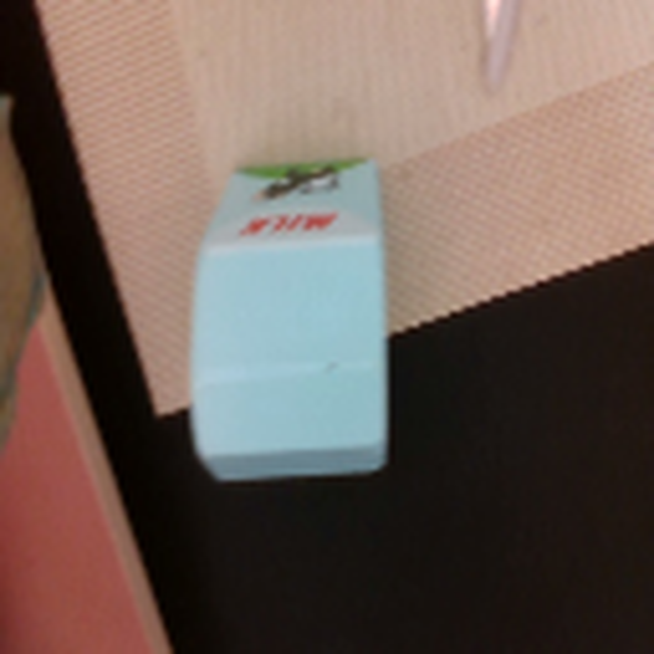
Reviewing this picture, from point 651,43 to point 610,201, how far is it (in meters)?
0.040

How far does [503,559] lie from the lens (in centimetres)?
26.5

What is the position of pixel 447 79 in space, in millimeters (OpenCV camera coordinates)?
(40, -64, 211)

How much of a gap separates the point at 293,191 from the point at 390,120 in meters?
0.043

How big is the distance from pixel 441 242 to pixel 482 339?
0.034 metres

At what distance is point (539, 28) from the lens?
20.6 cm

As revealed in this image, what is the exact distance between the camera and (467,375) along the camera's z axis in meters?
0.242

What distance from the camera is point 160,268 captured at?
230 mm

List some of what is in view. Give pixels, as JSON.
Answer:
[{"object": "milk carton", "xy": [293, 319]}]

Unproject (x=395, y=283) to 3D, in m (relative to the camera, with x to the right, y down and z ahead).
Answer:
(0.025, -0.014, 0.230)

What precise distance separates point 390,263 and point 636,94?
3.61 inches

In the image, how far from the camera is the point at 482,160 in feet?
0.714

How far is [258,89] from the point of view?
0.700 ft

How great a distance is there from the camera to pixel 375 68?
211 mm

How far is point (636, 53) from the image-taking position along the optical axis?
20.7cm
